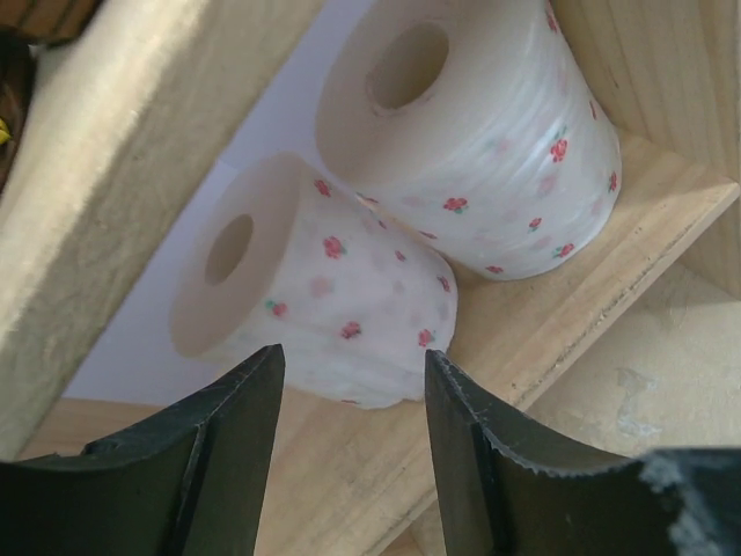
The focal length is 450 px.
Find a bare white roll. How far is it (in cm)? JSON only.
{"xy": [459, 116], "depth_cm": 14.9}
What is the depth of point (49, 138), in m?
0.08
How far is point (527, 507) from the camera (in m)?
0.05
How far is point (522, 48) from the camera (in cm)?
14.9
